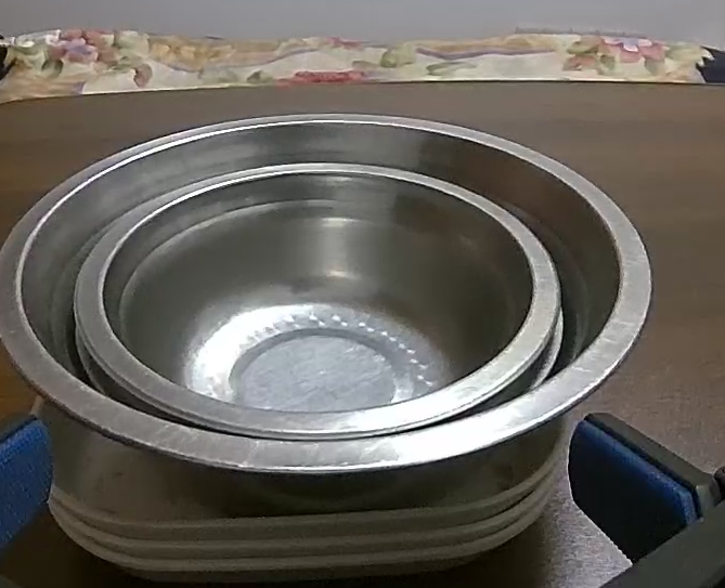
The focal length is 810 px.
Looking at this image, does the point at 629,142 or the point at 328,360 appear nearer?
the point at 328,360

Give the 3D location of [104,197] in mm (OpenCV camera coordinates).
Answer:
(-79, -29, 241)

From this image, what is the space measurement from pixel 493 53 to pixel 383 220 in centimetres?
132.8

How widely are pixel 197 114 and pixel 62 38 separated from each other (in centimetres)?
108.8

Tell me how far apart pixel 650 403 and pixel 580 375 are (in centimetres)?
12.6

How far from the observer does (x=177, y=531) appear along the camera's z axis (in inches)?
6.74

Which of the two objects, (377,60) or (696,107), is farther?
(377,60)

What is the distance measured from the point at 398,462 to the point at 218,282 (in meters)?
0.123

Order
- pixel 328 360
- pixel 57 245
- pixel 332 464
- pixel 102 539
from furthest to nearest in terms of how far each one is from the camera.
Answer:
pixel 328 360 → pixel 57 245 → pixel 102 539 → pixel 332 464

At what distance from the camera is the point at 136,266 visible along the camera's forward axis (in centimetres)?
23.4

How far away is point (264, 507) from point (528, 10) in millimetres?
2277

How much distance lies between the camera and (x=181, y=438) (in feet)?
0.494

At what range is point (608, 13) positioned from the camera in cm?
222.8

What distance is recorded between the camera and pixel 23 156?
456mm

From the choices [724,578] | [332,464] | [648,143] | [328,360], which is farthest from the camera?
[648,143]

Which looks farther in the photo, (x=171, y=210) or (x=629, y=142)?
(x=629, y=142)

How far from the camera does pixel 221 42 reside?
1.543 m

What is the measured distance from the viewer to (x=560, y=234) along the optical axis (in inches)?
9.07

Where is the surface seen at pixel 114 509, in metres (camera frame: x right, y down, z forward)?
(-0.055, 0.049, 0.173)

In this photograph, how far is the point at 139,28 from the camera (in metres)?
2.177

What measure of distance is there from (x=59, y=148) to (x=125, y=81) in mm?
927

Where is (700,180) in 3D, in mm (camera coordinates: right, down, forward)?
(190, -61, 424)

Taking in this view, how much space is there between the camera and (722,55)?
1475mm
